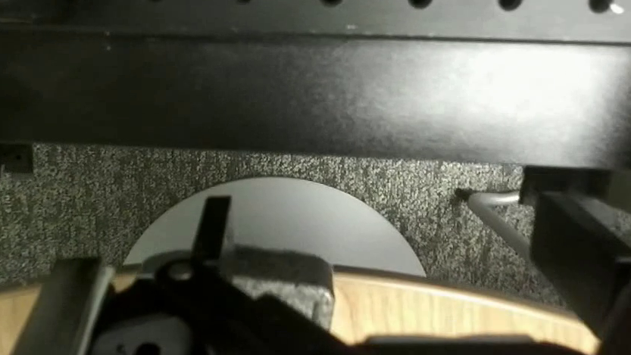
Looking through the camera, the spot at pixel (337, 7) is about 13 cm away.
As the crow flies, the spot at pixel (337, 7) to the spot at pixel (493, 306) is 16 cm.
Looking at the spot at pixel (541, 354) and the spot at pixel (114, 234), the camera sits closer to the spot at pixel (541, 354).
